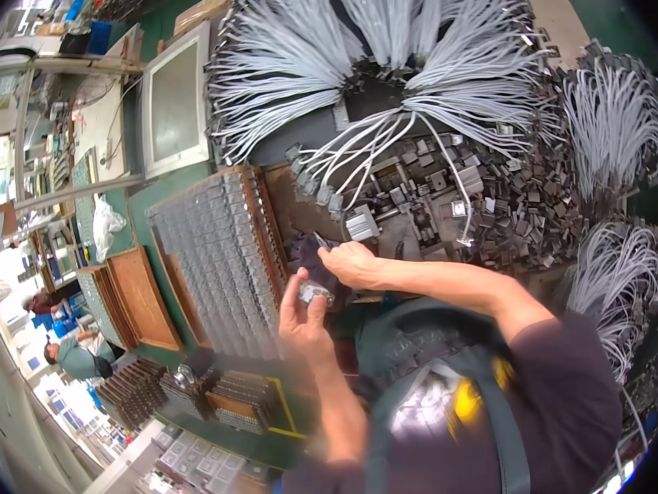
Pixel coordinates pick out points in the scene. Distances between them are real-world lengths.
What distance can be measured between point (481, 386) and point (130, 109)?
4.752 ft

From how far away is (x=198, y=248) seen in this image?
57.2 cm

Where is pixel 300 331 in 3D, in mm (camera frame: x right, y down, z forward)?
(-40, 121, 346)

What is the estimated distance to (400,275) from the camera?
15.28 inches

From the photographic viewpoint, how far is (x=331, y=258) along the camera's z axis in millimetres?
465

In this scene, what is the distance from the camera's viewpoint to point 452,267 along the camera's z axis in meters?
0.356

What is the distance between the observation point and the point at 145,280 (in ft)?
2.799

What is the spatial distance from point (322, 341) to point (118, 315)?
1.327 meters

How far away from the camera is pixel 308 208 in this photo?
642 millimetres

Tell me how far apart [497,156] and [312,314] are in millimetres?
527

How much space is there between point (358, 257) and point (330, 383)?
218 millimetres

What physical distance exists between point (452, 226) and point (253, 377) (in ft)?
6.994

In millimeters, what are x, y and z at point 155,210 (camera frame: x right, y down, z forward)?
(-495, -104, 599)

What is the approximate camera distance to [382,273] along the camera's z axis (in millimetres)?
404

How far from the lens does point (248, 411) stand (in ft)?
5.523

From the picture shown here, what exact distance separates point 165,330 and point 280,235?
2.471 ft

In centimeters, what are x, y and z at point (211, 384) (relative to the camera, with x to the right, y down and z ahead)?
(-106.4, 126.5, 189.4)

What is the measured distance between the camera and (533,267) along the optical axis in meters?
0.502
